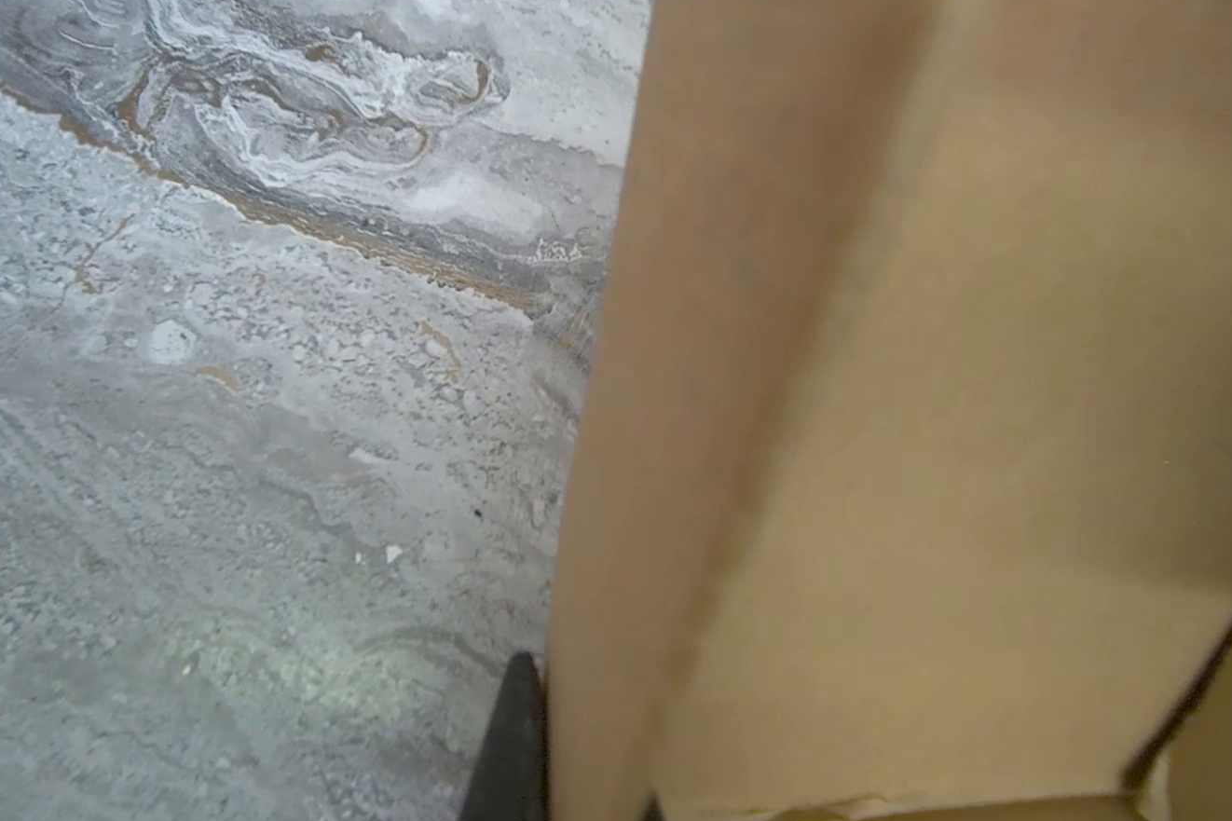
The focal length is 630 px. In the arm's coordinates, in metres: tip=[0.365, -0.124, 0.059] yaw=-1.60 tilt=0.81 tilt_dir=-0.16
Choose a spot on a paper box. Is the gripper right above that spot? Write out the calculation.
Paper box: pixel (987, 331)
Going straight down, the gripper lands at: (529, 638)
Gap right in the image ≈ 0.092 m
Gap up in the image ≈ 0.059 m
Image right, in the arm's axes = (cos(yaw), sin(yaw)) = (cos(-1.60), sin(-1.60)) = (-0.029, -1.000)
Image up, in the arm's axes = (-sin(yaw), cos(yaw)) = (1.000, -0.029)
Move = gap right × image right + gap up × image up = 0.092 × (-0.029, -1.000) + 0.059 × (1.000, -0.029) = (0.056, -0.094) m
Goal = tip + move = (0.365, -0.124) + (0.056, -0.094) = (0.421, -0.218) m
Length of the move = √(0.056² + (-0.094)²) = 0.109 m
Lined up (within 0.02 m)? 0.109 ≥ 0.02, so no
